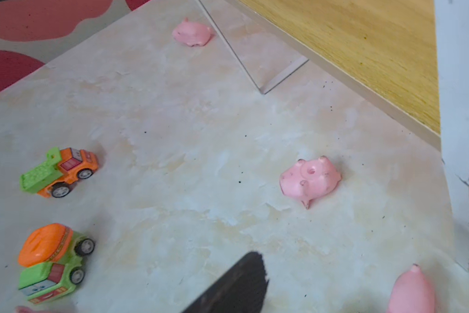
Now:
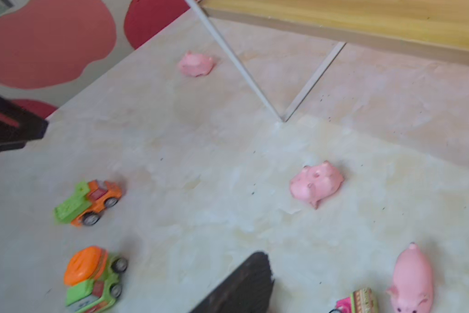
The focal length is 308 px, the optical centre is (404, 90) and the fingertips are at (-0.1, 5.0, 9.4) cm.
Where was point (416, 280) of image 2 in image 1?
[417, 311]
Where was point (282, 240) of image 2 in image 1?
[267, 240]
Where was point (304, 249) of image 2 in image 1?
[290, 253]
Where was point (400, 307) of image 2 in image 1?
out of view
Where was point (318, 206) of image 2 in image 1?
[310, 206]
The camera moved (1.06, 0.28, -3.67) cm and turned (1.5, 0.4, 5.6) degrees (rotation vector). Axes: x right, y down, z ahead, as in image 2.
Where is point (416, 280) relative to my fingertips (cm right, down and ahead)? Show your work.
Same point in image 1: (417, 311)
Lens distortion: small
Corrected for the turn = (417, 311) rotated by (-1.5, -0.4, -5.6) degrees = (437, 321)
Shift in y = 321 − 280 = 41 px
Pixels from centre = 321 − 90 = 231 px
Depth = (focal length × move down − pixels from centre × move ahead) / shift = (308 × 0.28 − 231 × (-3.67)) / 41 = (86.24 − (-847.77)) / 41 = 934.01 / 41 = 22.8 cm
Right of the camera ≈ 0.9 cm
Down from the camera ≈ 13.2 cm
Offset = (right, down, depth) − fingertips = (0.9, 13.2, 22.8) − (-0.1, 5.0, 9.4) = (1.0, 8.2, 13.4) cm
Between the fingers? no
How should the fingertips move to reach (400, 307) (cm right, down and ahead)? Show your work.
Same point in image 1: out of view, so can't triangulate
Estimated depth ≈ 22.1 cm
Right of the camera ≈ -0.3 cm
Down from the camera ≈ 14.6 cm
Offset = (right, down, depth) − fingertips = (-0.3, 14.6, 22.1) − (-0.1, 5.0, 9.4) = (-0.2, 9.6, 12.7) cm
Between the fingers? no
